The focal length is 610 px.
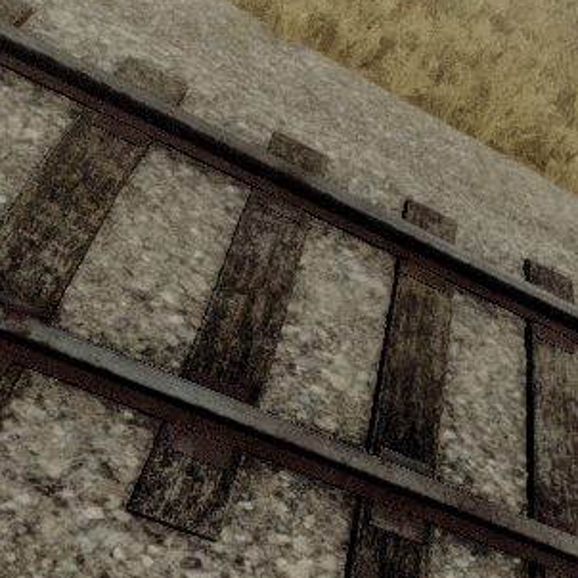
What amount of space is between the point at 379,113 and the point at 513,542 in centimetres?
328

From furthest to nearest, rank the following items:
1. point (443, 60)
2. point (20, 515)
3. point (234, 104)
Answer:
1. point (443, 60)
2. point (234, 104)
3. point (20, 515)

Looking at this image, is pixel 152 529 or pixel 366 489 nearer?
pixel 152 529

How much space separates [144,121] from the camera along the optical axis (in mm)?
3506

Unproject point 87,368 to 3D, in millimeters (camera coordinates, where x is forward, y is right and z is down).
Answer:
(2519, -821, 327)

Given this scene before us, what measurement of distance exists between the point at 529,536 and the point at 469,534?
0.90 ft

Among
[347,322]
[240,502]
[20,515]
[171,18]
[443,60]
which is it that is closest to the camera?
[20,515]

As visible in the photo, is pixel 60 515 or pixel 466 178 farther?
pixel 466 178

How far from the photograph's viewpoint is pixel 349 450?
2.73 m

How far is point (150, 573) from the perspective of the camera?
7.83ft

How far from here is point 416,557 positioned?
9.10 ft

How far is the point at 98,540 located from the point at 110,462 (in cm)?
31

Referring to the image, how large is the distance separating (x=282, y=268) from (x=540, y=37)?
588cm

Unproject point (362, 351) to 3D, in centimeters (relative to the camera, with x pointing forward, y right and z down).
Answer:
(335, 41, 35)

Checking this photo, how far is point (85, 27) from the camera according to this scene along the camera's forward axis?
12.6 feet

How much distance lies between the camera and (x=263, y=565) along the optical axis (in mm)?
2555

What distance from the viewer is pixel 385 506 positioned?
284cm

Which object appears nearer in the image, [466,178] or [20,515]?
[20,515]

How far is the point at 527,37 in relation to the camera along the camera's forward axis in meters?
7.67

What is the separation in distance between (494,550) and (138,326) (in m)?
2.08

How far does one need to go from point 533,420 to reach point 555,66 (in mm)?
5388

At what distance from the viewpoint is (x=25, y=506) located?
2.34 m

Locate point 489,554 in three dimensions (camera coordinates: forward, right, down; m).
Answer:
(2.99, 1.00, 1.32)
